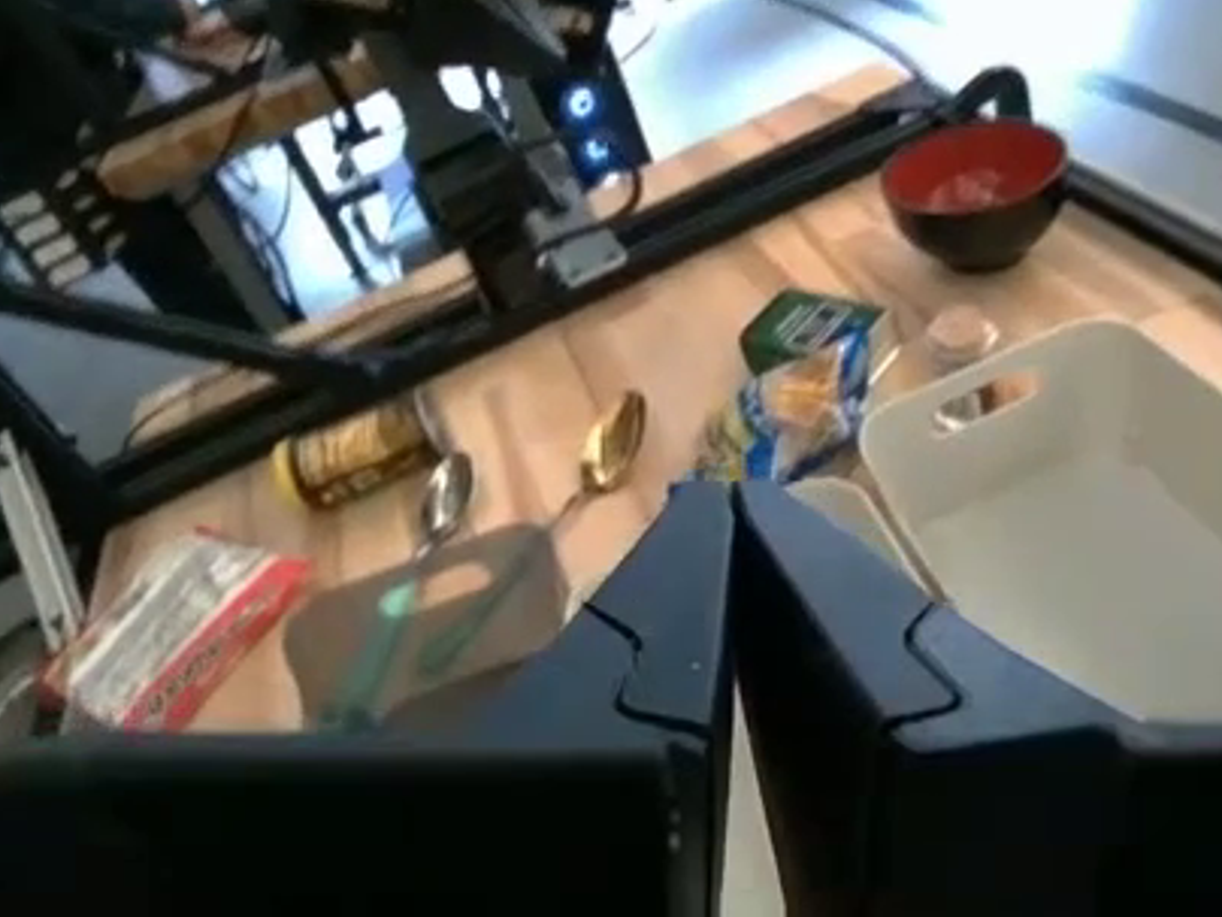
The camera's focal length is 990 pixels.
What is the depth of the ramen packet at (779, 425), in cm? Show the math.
Actual size ≈ 9.6 cm
Opposite edges: (698, 463), (865, 386)
Apparent size = √((865 - 698)² + (463 - 386)²) = 184 px
Distance from the camera = focal length × actual size / apparent size = 990 × 9.6 / 184 = 51.7 cm
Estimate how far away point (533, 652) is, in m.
0.51
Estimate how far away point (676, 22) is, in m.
3.69
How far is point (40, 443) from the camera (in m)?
0.69
